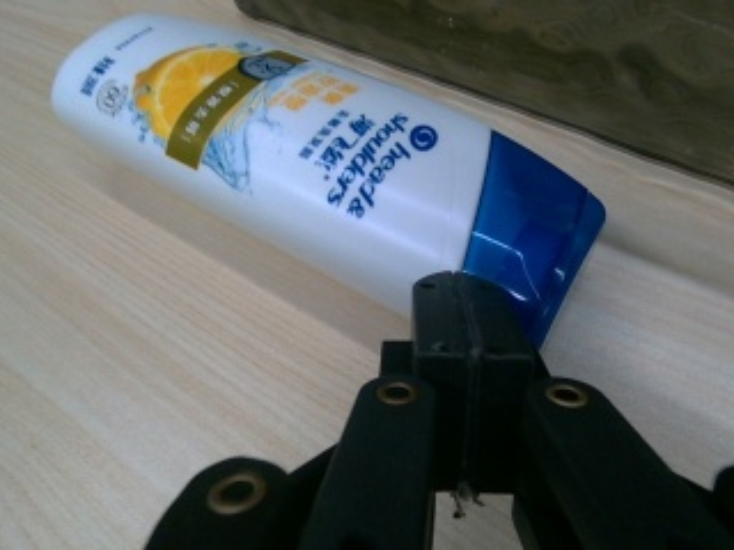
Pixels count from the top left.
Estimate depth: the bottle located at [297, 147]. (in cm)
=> Approx. 12.7 cm
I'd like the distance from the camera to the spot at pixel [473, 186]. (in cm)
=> Approx. 11.6 cm
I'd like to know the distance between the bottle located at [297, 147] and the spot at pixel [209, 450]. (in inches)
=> Approx. 3.2 in
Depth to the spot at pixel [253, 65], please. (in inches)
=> Approx. 5.6 in
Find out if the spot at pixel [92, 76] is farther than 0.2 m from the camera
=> No
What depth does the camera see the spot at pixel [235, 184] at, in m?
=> Approx. 0.135 m
